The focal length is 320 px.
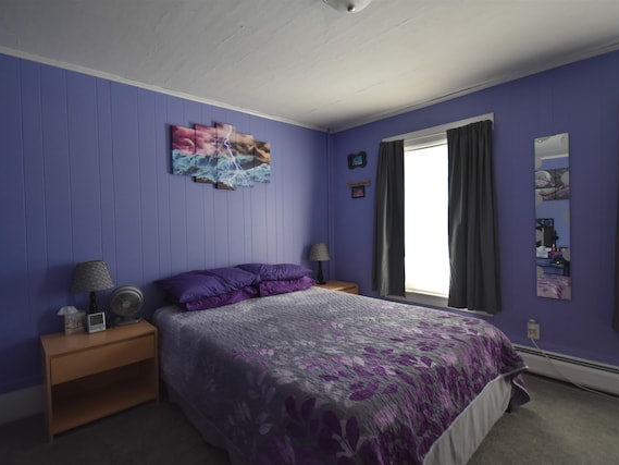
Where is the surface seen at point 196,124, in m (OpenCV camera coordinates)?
(-1.09, -1.03, 3.03)

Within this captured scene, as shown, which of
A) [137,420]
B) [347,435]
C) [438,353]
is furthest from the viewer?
[137,420]

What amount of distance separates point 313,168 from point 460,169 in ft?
5.70

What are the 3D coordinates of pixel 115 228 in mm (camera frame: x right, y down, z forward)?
(-1590, -36, 2548)

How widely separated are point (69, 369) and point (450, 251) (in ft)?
10.5

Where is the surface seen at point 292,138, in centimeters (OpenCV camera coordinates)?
(-22, -114, 392)

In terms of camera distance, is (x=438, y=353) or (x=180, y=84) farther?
(x=180, y=84)

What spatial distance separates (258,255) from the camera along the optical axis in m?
3.55

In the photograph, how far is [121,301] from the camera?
2.39 meters

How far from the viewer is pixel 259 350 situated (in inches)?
68.8

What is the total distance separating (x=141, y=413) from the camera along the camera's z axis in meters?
2.17

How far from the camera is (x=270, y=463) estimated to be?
1263mm

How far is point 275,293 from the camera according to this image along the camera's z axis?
3077 millimetres

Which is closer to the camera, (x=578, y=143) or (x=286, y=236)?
(x=578, y=143)

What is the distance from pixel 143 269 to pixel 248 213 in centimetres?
120

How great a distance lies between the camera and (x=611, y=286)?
2463mm

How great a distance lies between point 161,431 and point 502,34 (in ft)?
11.2

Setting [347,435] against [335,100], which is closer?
[347,435]

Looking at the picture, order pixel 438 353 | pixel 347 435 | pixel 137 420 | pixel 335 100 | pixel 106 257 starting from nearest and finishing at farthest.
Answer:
pixel 347 435, pixel 438 353, pixel 137 420, pixel 106 257, pixel 335 100

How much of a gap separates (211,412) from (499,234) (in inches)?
107

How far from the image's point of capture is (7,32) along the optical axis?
1.92 m

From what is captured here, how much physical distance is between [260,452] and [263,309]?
1271 millimetres

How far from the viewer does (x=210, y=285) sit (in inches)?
104
